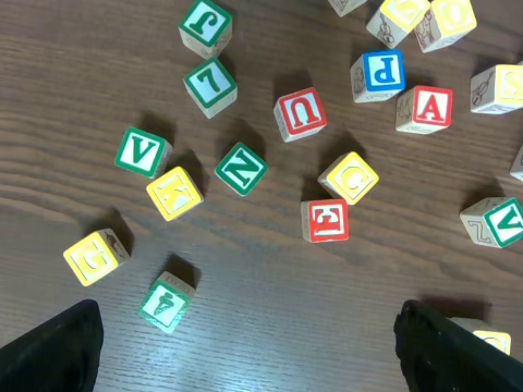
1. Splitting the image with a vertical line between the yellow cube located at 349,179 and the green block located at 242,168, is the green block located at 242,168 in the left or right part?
Left
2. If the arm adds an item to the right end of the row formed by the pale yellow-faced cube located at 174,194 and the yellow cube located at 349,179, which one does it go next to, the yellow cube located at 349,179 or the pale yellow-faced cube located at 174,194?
The yellow cube
